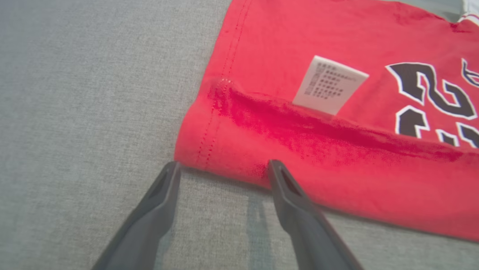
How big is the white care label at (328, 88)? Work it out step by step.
True size: about 2.7 cm
Edges: (303, 78), (350, 97)
Size in the image = sqrt((350 - 303)^2 + (97 - 78)^2) = 51 px
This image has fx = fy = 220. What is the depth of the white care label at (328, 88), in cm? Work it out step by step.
Distance = focal length * true size / size in the image = 220 * 2.7 / 51 = 11.6 cm
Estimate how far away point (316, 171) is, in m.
0.125
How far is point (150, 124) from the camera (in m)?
0.145
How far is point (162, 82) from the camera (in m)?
0.162
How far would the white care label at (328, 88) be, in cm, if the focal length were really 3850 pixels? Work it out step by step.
Distance = focal length * true size / size in the image = 3850 * 2.7 / 51 = 203.8 cm
